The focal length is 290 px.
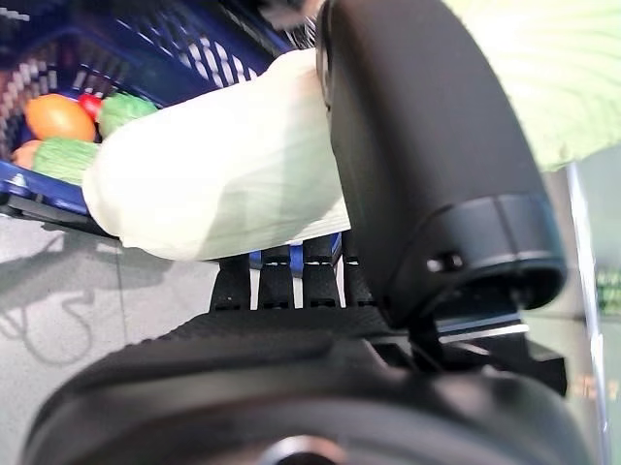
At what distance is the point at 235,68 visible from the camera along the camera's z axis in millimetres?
431

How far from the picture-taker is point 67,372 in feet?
1.587

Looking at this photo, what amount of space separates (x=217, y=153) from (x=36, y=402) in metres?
0.605

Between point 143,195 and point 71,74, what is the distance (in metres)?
0.468

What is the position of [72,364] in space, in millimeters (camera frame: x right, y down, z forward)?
(-390, 233, 489)

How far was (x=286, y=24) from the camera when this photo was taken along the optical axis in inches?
15.84

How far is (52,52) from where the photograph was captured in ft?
1.254

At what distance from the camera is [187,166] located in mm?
111

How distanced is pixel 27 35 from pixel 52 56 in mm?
72

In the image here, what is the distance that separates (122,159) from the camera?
11.5cm

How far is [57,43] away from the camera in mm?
376

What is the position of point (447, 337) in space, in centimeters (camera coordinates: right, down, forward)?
(2.5, 2.0, 5.3)

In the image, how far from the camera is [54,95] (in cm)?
42.6

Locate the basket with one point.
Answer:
(195, 58)
